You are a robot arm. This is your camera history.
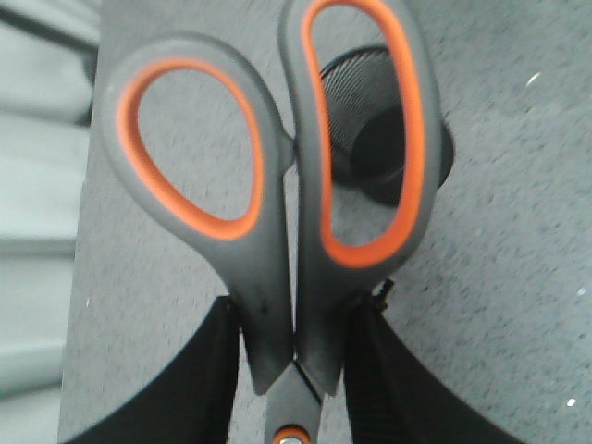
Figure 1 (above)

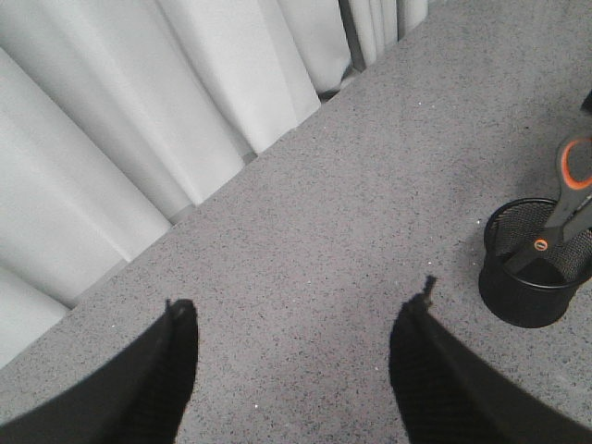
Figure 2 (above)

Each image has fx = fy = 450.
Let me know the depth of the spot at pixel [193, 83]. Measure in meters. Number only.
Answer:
0.515
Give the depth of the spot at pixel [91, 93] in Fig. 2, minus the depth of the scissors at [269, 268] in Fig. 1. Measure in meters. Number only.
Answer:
0.332
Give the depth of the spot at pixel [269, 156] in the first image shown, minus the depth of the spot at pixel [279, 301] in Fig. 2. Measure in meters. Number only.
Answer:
-0.401
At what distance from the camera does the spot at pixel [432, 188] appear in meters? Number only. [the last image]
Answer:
0.555
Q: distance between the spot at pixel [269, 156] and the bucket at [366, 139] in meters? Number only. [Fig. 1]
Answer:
0.250
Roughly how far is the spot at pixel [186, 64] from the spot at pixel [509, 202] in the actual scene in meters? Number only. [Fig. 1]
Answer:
0.284
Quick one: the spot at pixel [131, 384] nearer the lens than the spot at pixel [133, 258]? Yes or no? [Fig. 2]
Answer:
yes
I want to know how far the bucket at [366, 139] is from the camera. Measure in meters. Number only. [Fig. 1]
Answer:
0.344
